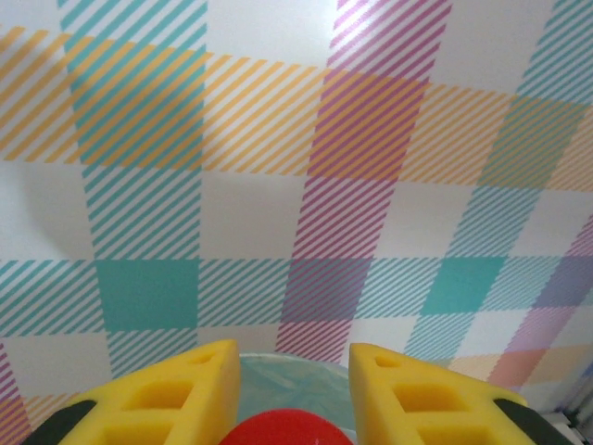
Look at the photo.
What is the depth value of the plaid back wall at (296, 185)? Give it in cm. Digits only.
31.6
Does the gap between the lens and the surface at (111, 299) exceed 70 cm?
nope
Tell me whether the surface at (529, 163) is closer to the camera than the surface at (379, 57).
nope
